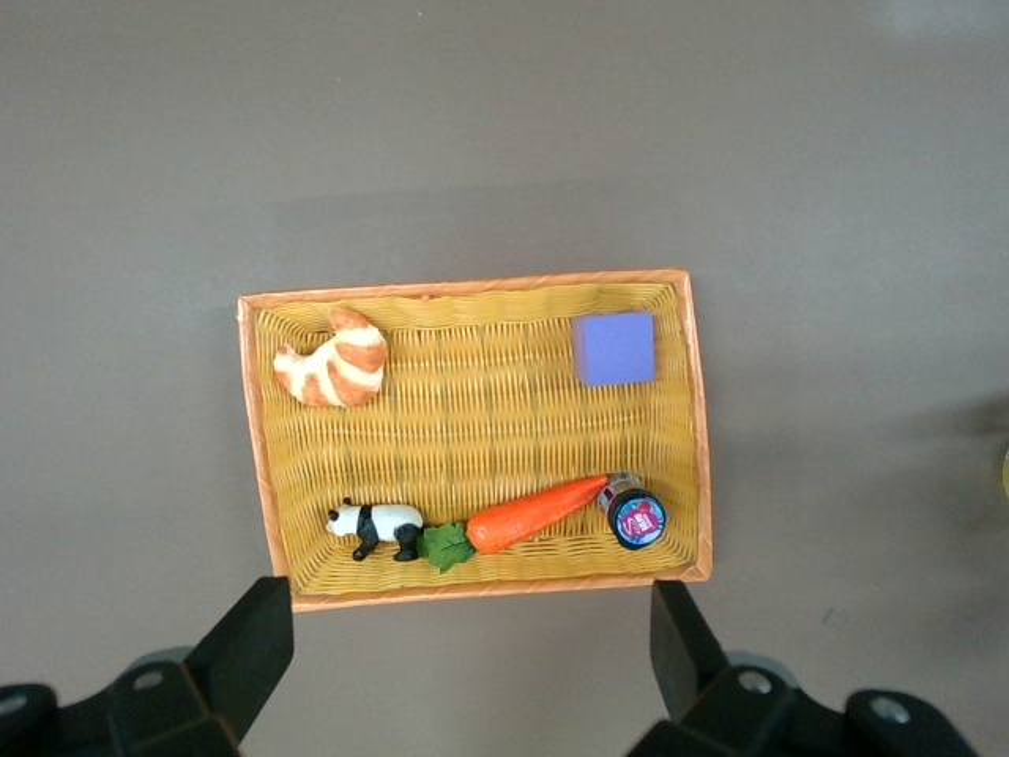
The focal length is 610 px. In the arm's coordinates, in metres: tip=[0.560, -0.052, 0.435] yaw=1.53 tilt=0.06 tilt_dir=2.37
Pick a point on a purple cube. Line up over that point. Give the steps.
Purple cube: pixel (615, 346)
Going straight down, the gripper lands at: (483, 428)
Error right in the image ≈ 0.118 m
Error up in the image ≈ 0.077 m
Image right, in the arm's axes = (cos(yaw), sin(yaw)) = (cos(1.53), sin(1.53)) = (0.041, 0.999)
Image up, in the arm's axes = (-sin(yaw), cos(yaw)) = (-0.999, 0.041)
Move = error right × image right + error up × image up = 0.118 × (0.041, 0.999) + 0.077 × (-0.999, 0.041) = (-0.072, 0.121) m
Target = tip + move = (0.560, -0.052) + (-0.072, 0.121) = (0.488, 0.069) m
Length of the move = √((-0.072)² + 0.121²) = 0.141 m
Lined up before the move (within 0.02 m)? 0.141 ≥ 0.02, so no
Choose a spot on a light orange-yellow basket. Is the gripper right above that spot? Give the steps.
Light orange-yellow basket: pixel (481, 418)
Going straight down, the gripper lands at: (483, 428)
Error right in the image ≈ -0.002 m
Error up in the image ≈ 0.009 m
Image right, in the arm's axes = (cos(yaw), sin(yaw)) = (cos(1.53), sin(1.53)) = (0.041, 0.999)
Image up, in the arm's axes = (-sin(yaw), cos(yaw)) = (-0.999, 0.041)
Move = error right × image right + error up × image up = -0.002 × (0.041, 0.999) + 0.009 × (-0.999, 0.041) = (-0.009, -0.002) m
Target = tip + move = (0.560, -0.052) + (-0.009, -0.002) = (0.551, -0.054) m
Length of the move = √((-0.009)² + (-0.002)²) = 0.009 m
Lined up (within 0.02 m)? 0.009 < 0.02, so yes
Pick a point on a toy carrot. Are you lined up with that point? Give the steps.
Toy carrot: pixel (498, 527)
Going straight down, the gripper lands at: (483, 428)
Error right in the image ≈ 0.013 m
Error up in the image ≈ -0.091 m
Image right, in the arm's axes = (cos(yaw), sin(yaw)) = (cos(1.53), sin(1.53)) = (0.041, 0.999)
Image up, in the arm's axes = (-sin(yaw), cos(yaw)) = (-0.999, 0.041)
Move = error right × image right + error up × image up = 0.013 × (0.041, 0.999) + (-0.091) × (-0.999, 0.041) = (0.091, 0.009) m
Target = tip + move = (0.560, -0.052) + (0.091, 0.009) = (0.651, -0.043) m
Length of the move = √(0.091² + 0.009²) = 0.091 m
Lined up (within 0.02 m)? 0.091 ≥ 0.02, so no
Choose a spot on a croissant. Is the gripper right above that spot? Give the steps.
Croissant: pixel (341, 374)
Going straight down, the gripper lands at: (483, 428)
Error right in the image ≈ -0.124 m
Error up in the image ≈ 0.057 m
Image right, in the arm's axes = (cos(yaw), sin(yaw)) = (cos(1.53), sin(1.53)) = (0.041, 0.999)
Image up, in the arm's axes = (-sin(yaw), cos(yaw)) = (-0.999, 0.041)
Move = error right × image right + error up × image up = -0.124 × (0.041, 0.999) + 0.057 × (-0.999, 0.041) = (-0.062, -0.122) m
Target = tip + move = (0.560, -0.052) + (-0.062, -0.122) = (0.498, -0.174) m
Length of the move = √((-0.062)² + (-0.122)²) = 0.137 m
Lined up (within 0.02 m)? 0.137 ≥ 0.02, so no
